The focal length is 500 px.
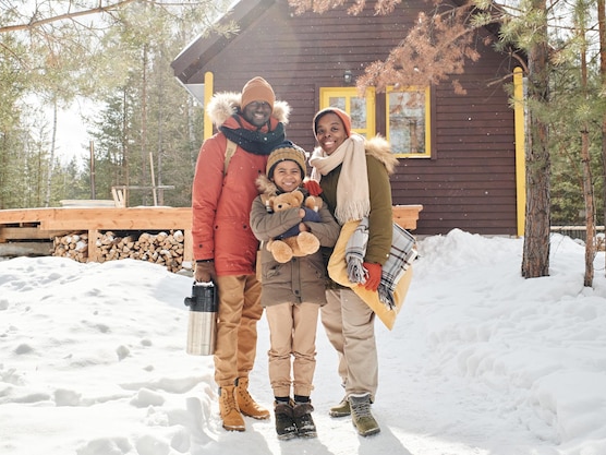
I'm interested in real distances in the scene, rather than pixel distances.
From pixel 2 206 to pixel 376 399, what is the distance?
84.9ft

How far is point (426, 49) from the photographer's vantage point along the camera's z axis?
751 cm

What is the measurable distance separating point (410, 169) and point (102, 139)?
76.9ft

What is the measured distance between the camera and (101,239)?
8.17m

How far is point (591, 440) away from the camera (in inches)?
96.1

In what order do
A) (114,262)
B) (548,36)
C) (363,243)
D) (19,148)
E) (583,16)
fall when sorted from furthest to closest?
(19,148)
(114,262)
(548,36)
(583,16)
(363,243)

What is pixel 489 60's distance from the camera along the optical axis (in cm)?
971

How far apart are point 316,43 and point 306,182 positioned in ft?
24.9

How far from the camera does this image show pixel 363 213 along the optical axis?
2.92 meters

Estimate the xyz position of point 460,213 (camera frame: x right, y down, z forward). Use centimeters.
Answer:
(303, -27, 977)

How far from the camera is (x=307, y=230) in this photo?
283 centimetres

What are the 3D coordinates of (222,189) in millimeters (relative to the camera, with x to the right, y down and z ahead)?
(-487, -232, 3033)

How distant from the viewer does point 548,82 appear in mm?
5894

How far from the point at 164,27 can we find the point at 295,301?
3.52m

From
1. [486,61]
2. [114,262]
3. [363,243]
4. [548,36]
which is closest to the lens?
[363,243]

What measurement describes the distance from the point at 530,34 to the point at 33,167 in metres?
29.4

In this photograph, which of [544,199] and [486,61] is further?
[486,61]

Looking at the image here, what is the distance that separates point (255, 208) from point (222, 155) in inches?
16.2

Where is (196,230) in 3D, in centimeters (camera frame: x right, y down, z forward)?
(-63, 2, 296)

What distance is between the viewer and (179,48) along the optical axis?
84.1 ft

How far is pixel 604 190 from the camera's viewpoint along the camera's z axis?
17.5 ft

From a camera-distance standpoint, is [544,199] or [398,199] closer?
[544,199]

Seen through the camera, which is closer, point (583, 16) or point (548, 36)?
point (583, 16)
